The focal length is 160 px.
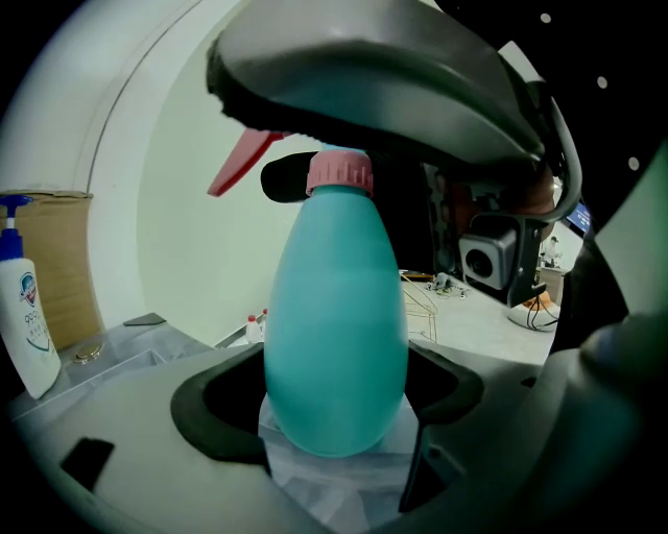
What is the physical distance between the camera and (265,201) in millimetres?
833

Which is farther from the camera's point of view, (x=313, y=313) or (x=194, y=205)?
(x=194, y=205)

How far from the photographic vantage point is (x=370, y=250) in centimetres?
6.8

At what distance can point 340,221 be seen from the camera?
0.225 feet

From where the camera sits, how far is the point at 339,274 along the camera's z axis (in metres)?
0.06

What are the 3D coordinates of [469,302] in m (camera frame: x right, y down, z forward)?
(2.581, 0.748, 2.472)

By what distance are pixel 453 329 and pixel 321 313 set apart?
8.221 feet

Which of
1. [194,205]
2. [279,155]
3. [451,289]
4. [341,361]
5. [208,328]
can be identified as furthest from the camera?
[451,289]

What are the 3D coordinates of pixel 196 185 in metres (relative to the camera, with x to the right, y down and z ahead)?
(-0.499, -0.286, 0.421)

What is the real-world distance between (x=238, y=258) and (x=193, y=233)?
0.25m

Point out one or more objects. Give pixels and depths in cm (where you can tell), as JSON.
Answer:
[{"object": "bottle", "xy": [335, 314], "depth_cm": 6.0}, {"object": "pink trigger", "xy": [242, 163]}]

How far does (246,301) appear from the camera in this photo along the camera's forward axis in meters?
0.74

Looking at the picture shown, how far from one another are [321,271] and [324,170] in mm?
51

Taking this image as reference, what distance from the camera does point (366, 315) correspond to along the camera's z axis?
6.1 cm

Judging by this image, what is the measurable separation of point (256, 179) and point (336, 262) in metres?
0.91

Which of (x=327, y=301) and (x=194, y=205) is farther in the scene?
(x=194, y=205)

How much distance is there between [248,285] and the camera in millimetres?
752

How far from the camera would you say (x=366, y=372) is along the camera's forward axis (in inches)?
2.27
